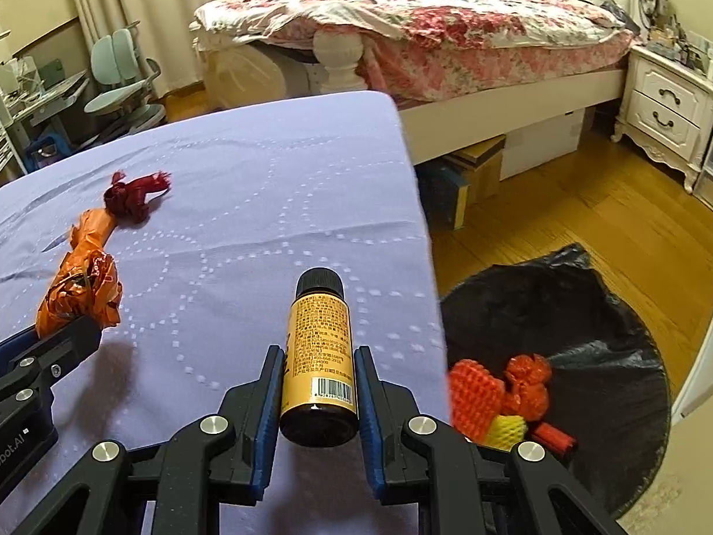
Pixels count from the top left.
From where the picture was taken, the small bottle near column 317, row 404 is about 9.3 cm away.
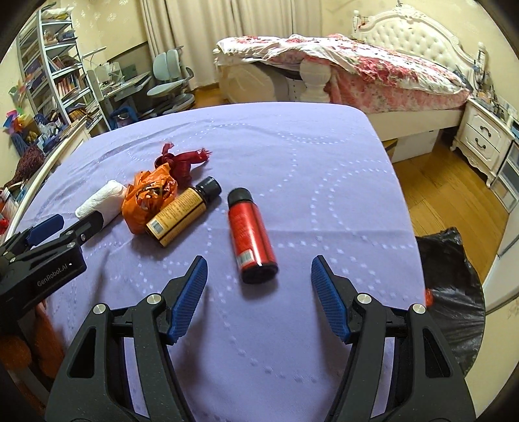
From where the picture was taken, the small bottle near column 253, row 248 is about 11.5 cm away.
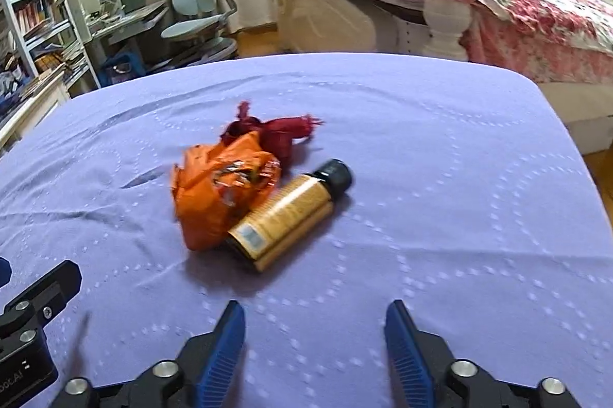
From where the picture was taken, the small bottle near column 270, row 230 is about 13.7 cm away.
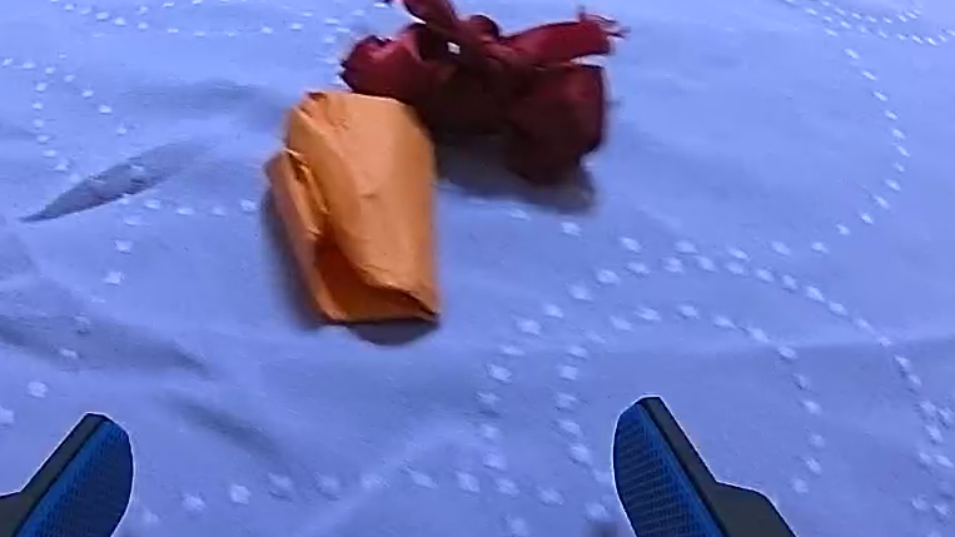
From where the picture was taken, the orange paper wad near column 356, row 168 is about 15.4 cm away.
